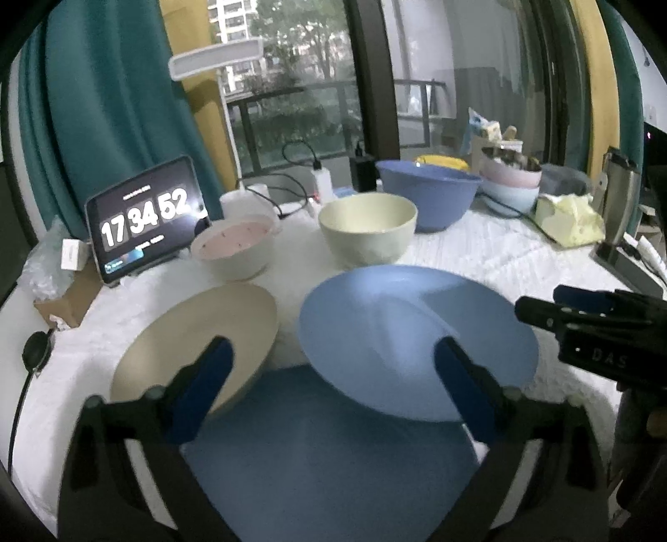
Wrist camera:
Locate a large blue bowl and estimate the distance from the camera (mm). -> <430, 192>, 295 mm
Which sits further from the lens, the light blue plate located at <417, 338> or the point at <214, 379>? -> the light blue plate located at <417, 338>
Which one is less deep in the scene, the point at <464, 396> or the point at <426, 317>? -> the point at <464, 396>
